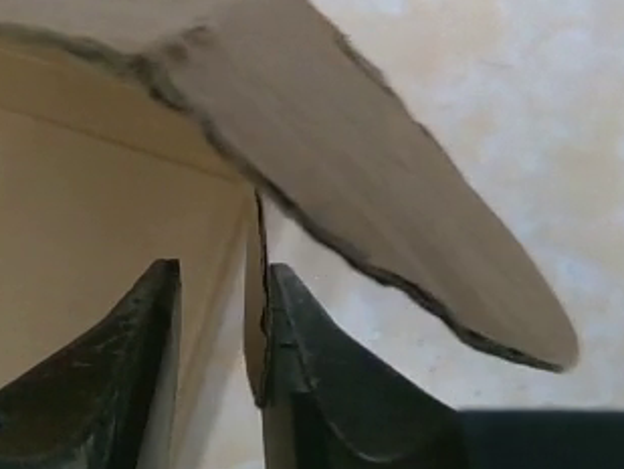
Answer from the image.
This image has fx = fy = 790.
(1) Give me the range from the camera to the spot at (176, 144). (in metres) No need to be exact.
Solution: Roughly 0.32 metres.
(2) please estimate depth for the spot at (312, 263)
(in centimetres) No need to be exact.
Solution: Depth: 33 centimetres.
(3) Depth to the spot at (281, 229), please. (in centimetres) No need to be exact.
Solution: Roughly 33 centimetres.
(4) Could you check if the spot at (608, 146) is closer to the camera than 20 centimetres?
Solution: no
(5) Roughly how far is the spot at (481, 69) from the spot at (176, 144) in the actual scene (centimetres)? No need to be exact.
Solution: approx 14 centimetres
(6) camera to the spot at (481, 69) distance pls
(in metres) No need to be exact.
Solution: 0.35 metres.
